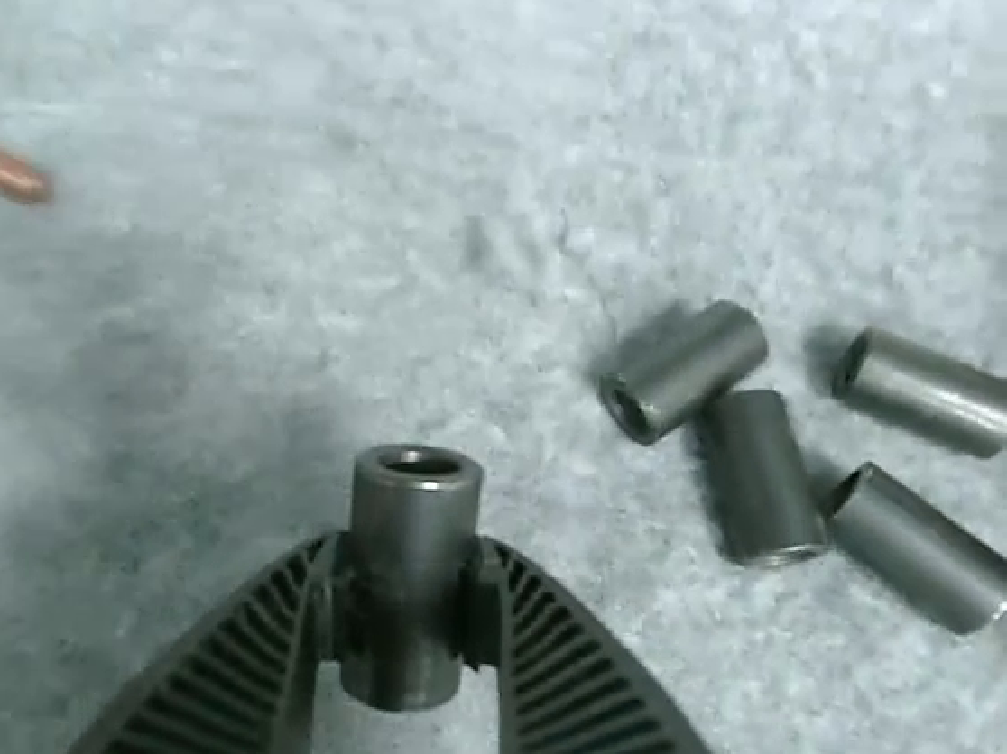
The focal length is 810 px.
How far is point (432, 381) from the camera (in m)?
0.184
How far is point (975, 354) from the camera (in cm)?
19.3
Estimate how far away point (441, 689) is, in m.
0.121
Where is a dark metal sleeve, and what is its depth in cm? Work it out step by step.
Position in the image: (892, 377)
Endpoints: (912, 429), (942, 354)
Size in pixels = sqrt((942 - 912)^2 + (429 - 354)^2) = 81 px
Physical size: about 1.7 cm
Distance = focal length * physical size / size in pixels = 810 * 1.7 / 81 = 17.0 cm
